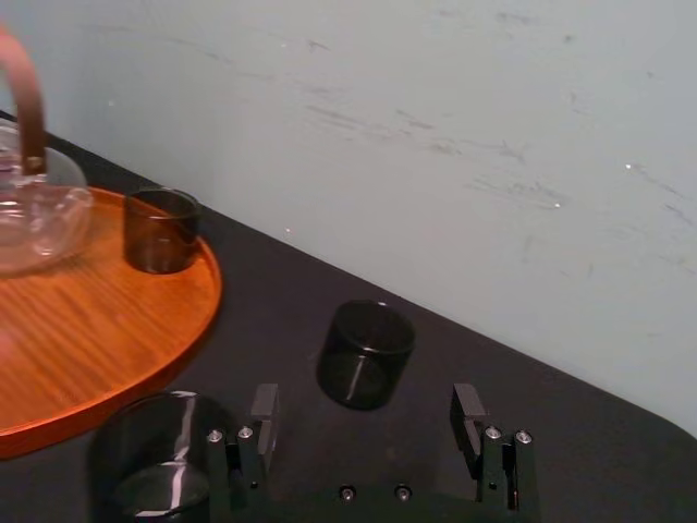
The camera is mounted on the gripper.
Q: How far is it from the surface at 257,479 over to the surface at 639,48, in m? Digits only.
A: 0.406
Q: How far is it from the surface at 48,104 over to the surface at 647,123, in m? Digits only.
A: 0.744
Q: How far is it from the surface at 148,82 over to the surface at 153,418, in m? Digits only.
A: 0.469
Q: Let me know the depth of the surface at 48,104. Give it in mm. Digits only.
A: 617
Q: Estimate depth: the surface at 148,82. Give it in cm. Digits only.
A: 53.6
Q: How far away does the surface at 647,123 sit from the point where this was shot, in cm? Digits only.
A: 35.1
